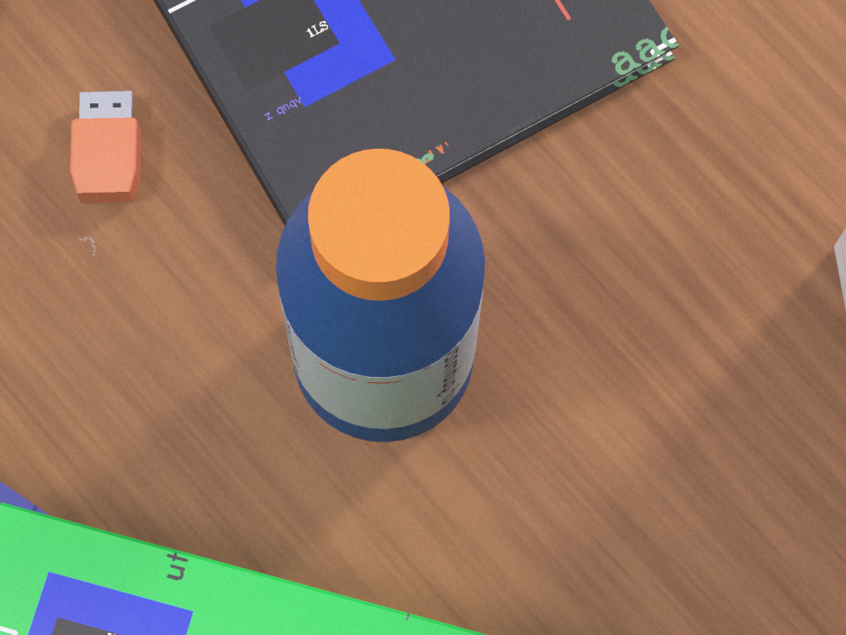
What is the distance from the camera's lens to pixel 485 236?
1.759 feet

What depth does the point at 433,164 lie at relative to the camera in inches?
20.94

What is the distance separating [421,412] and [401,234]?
0.283 ft

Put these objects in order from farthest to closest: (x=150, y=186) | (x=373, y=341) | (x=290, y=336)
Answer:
(x=150, y=186), (x=290, y=336), (x=373, y=341)

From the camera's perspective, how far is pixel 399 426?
504 mm

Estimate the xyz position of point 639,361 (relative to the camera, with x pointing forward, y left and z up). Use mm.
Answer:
(526, -57, -12)

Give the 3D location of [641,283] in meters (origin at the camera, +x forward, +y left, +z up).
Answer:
(0.533, -0.058, 0.009)

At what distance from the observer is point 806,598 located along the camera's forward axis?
509 millimetres

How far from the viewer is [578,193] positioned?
54.0 centimetres

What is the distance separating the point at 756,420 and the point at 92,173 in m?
0.187

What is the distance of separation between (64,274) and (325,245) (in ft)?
0.439

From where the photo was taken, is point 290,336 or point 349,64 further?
point 349,64

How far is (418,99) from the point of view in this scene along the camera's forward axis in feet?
1.763

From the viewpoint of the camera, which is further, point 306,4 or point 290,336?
point 306,4

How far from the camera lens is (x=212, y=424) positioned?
0.520m

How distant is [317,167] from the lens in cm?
53.1

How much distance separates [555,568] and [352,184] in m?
0.135
